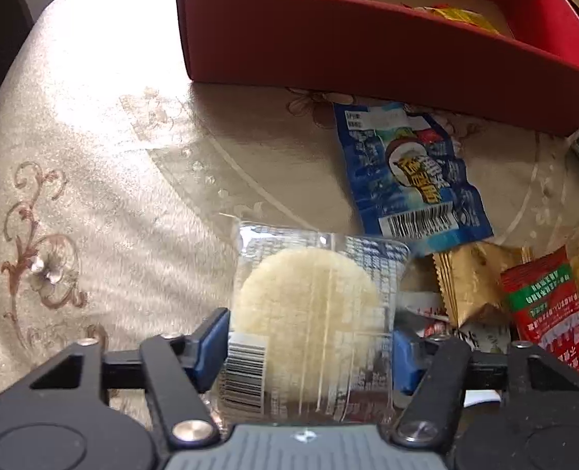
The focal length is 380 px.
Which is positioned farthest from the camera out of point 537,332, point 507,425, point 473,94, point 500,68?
point 473,94

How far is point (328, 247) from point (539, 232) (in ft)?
0.487

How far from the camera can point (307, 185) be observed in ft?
0.623

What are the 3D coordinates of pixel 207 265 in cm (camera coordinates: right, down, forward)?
(-3.7, 1.4, 17.0)

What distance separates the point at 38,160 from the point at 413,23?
211mm

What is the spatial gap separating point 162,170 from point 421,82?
15.1 cm

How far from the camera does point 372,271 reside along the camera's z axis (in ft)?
0.458

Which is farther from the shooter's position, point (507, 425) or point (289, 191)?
point (289, 191)

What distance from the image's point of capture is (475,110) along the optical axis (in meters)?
0.217

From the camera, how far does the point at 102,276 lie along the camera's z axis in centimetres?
16.2

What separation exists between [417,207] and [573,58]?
19.7 centimetres

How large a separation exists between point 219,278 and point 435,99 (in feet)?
0.537

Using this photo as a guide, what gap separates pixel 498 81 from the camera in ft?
0.618

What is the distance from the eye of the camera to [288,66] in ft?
0.630

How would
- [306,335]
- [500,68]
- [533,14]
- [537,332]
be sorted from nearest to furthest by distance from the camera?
1. [306,335]
2. [537,332]
3. [500,68]
4. [533,14]

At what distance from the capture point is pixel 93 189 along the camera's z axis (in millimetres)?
176

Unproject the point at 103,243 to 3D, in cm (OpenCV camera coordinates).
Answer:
(-8.9, 0.4, 16.7)

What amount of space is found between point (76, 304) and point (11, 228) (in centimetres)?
6.0

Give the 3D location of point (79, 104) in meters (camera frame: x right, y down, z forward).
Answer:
(-0.125, -0.077, 0.193)

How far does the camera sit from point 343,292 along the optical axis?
13.4 cm

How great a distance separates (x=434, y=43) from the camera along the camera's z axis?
0.169 metres

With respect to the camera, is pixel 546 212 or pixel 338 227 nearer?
pixel 338 227

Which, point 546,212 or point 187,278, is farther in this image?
point 546,212
